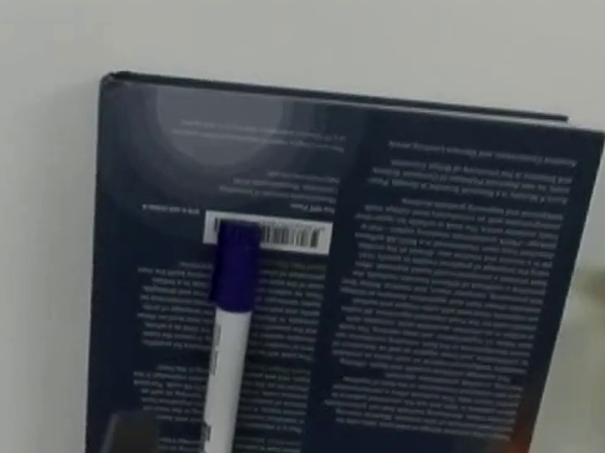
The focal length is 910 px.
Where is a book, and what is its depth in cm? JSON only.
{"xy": [345, 346], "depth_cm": 41.4}
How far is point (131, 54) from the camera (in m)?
0.406
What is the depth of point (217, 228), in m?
0.394
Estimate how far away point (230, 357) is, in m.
0.402
